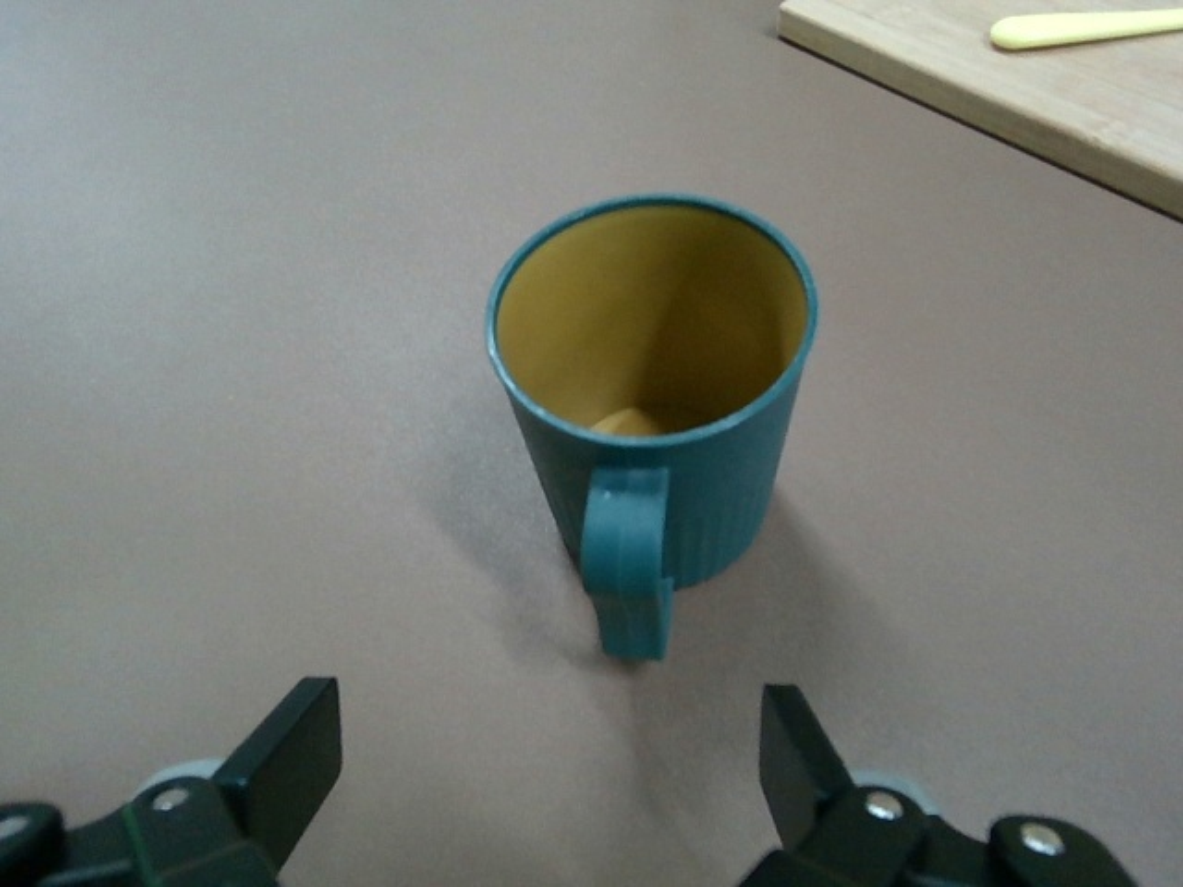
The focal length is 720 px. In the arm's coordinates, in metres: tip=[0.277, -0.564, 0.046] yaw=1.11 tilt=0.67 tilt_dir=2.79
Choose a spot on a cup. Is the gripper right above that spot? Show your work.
Cup: pixel (651, 416)
Where the gripper would land: (581, 764)
Error right in the image ≈ 0.029 m
Error up in the image ≈ 0.122 m
Image right, in the arm's axes = (cos(yaw), sin(yaw)) = (cos(1.11), sin(1.11)) = (0.445, 0.896)
Image up, in the arm's axes = (-sin(yaw), cos(yaw)) = (-0.896, 0.445)
Move = error right * image right + error up * image up = 0.029 * (0.445, 0.896) + 0.122 * (-0.896, 0.445) = (-0.096, 0.080) m
Goal = tip + move = (0.277, -0.564) + (-0.096, 0.080) = (0.181, -0.484) m
Length of the move = sqrt((-0.096)^2 + 0.080^2) = 0.125 m
Lined up (within 0.02 m)? 0.125 >= 0.02, so no
